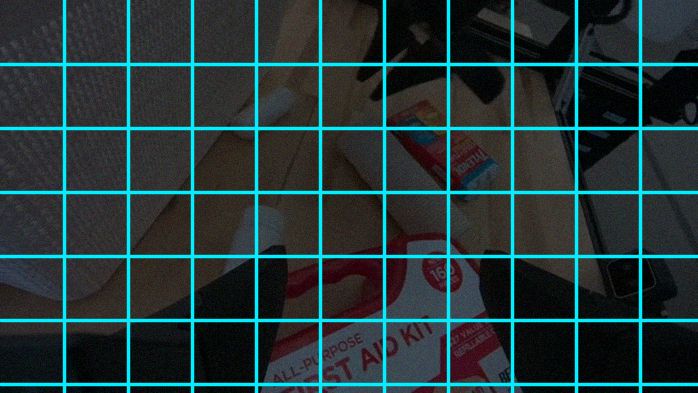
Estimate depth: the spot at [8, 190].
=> 0.157 m
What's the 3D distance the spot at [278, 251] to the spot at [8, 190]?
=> 0.146 m
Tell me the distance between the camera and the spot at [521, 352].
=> 0.085 m
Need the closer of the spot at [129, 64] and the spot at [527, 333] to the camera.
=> the spot at [527, 333]
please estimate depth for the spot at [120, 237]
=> 0.261 m
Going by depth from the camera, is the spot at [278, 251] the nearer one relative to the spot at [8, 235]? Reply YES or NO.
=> YES
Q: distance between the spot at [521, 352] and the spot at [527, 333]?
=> 0.006 m
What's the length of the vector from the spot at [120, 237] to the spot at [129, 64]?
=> 0.132 m
